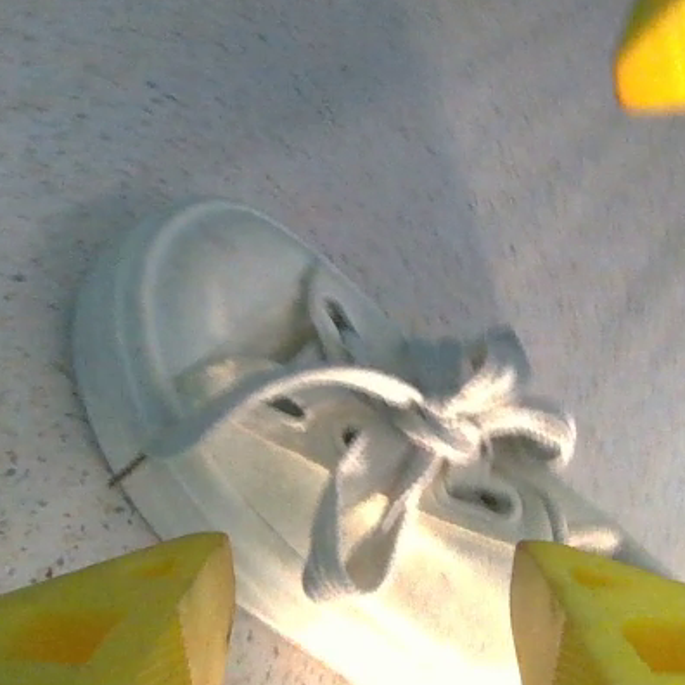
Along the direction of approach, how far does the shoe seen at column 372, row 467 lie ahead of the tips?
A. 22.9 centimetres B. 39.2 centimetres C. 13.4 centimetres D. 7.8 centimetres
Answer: D
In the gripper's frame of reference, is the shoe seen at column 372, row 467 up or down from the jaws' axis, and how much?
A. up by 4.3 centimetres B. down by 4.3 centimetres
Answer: B
